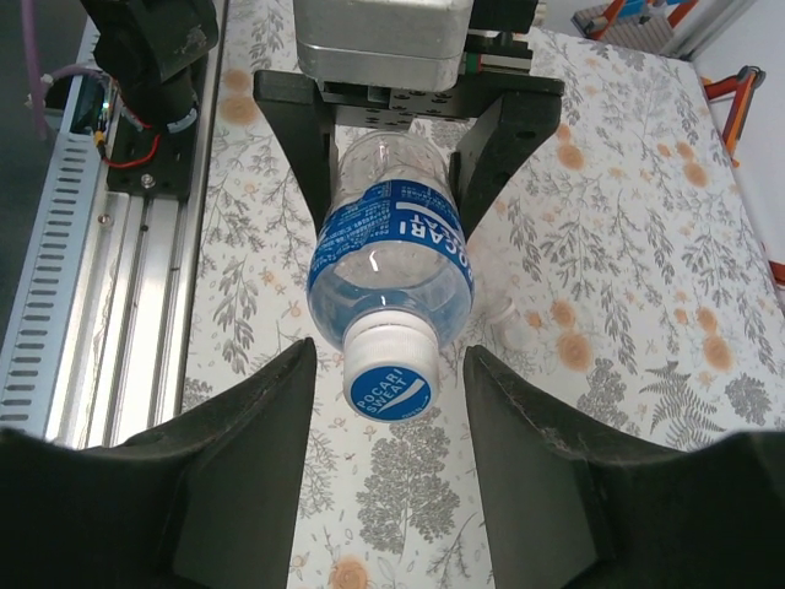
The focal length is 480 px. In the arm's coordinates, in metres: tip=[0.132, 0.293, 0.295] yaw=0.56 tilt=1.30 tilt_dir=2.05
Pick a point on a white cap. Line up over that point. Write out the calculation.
White cap: at (390, 346)
Going straight down, the gripper lands at: (389, 354)
Offset right in the image ≈ -0.002 m
Offset up in the image ≈ 0.000 m
Image right, in the arm's axes = (cos(yaw), sin(yaw)) = (cos(0.56), sin(0.56)) = (0.847, 0.531)
Image up, in the arm's axes = (-sin(yaw), cos(yaw)) = (-0.531, 0.847)
Move = offset right × image right + offset up × image up = -0.002 × (0.847, 0.531) + 0.000 × (-0.531, 0.847) = (-0.002, -0.001) m
New position = tip + move = (0.132, 0.293) + (-0.002, -0.001) = (0.130, 0.292) m
Distance to move = √((-0.002)² + (-0.001)²) = 0.002 m
Lined up before the move (within 0.02 m)? 0.002 < 0.02, so yes
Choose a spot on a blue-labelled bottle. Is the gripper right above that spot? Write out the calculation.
Blue-labelled bottle: at (390, 285)
Going straight down, the gripper lands at: (389, 354)
Offset right in the image ≈ 0.000 m
Offset up in the image ≈ 0.025 m
Image right, in the arm's axes = (cos(yaw), sin(yaw)) = (cos(0.56), sin(0.56)) = (0.847, 0.531)
Image up, in the arm's axes = (-sin(yaw), cos(yaw)) = (-0.531, 0.847)
Move = offset right × image right + offset up × image up = 0.000 × (0.847, 0.531) + 0.025 × (-0.531, 0.847) = (-0.013, 0.021) m
New position = tip + move = (0.132, 0.293) + (-0.013, 0.021) = (0.119, 0.314) m
Distance to move = √((-0.013)² + 0.021²) = 0.025 m
Lined up (within 0.02 m)? 0.025 ≥ 0.02, so no
